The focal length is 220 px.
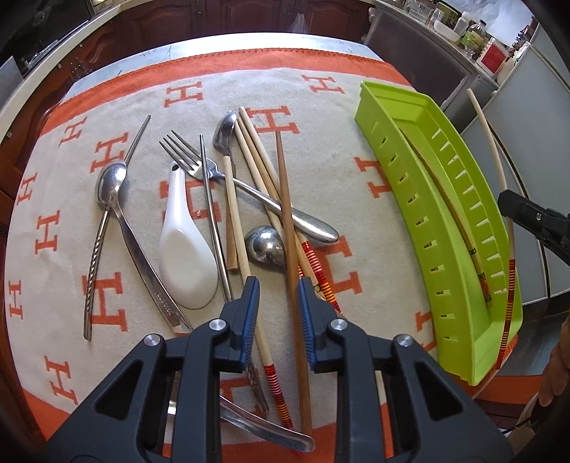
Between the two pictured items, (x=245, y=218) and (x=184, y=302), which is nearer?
(x=184, y=302)

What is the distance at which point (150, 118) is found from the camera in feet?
0.623

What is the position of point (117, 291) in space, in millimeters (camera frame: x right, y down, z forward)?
(-122, 51, 126)

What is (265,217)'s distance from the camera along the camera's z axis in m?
0.163

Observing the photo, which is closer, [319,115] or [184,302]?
[184,302]

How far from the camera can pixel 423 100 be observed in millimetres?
204

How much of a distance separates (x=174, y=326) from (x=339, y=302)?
116 millimetres

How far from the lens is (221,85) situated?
218 millimetres

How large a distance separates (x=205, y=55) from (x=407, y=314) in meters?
0.409

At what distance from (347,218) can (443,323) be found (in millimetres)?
125

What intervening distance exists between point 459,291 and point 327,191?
13.4 centimetres

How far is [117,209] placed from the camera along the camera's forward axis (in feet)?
0.455

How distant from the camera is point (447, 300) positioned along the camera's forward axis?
12.6 cm

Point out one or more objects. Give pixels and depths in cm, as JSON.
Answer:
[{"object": "desk", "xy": [320, 46], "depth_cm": 30.8}, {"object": "orange-lettered cloth", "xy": [331, 118], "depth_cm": 21.3}, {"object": "dark wooden chopstick", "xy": [288, 228], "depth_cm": 15.2}]

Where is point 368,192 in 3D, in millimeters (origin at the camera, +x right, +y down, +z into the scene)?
(79, -28, 182)

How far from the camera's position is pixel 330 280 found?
0.491 feet

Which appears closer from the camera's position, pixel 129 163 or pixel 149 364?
pixel 149 364

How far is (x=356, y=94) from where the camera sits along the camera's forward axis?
0.790 ft
